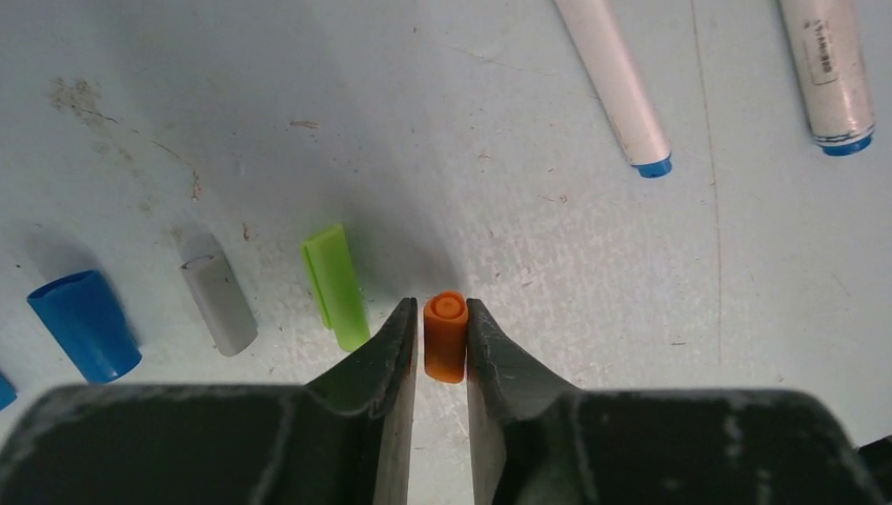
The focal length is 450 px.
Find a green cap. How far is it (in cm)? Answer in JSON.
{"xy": [326, 262], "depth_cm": 13.5}
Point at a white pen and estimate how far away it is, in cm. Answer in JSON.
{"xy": [648, 152], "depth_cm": 13.8}
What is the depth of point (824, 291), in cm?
18.8
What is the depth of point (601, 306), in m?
0.170
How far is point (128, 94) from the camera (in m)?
0.117
